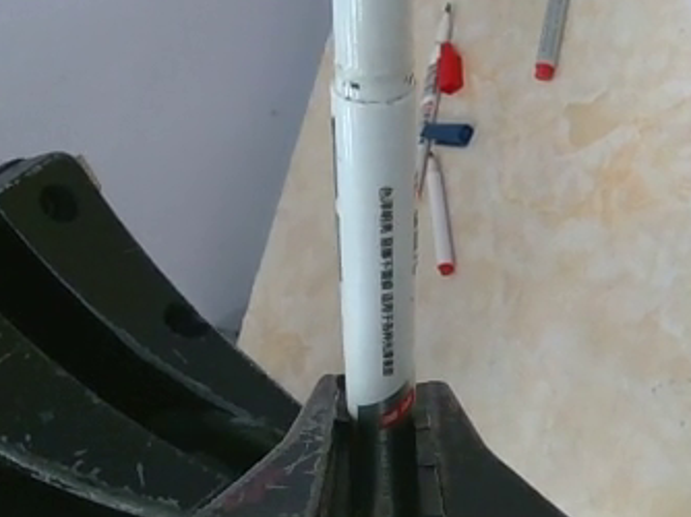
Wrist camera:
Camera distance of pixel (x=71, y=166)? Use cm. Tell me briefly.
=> Roughly 16.3 cm.
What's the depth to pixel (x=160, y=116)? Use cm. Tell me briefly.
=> Close to 71.3 cm.
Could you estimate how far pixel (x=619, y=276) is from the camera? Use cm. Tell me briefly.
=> Roughly 38.7 cm from the viewpoint.
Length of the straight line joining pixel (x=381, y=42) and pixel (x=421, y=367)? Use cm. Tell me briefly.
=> I'd say 42.4 cm.
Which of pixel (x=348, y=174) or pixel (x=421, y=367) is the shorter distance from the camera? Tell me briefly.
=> Pixel (x=348, y=174) sits closer.
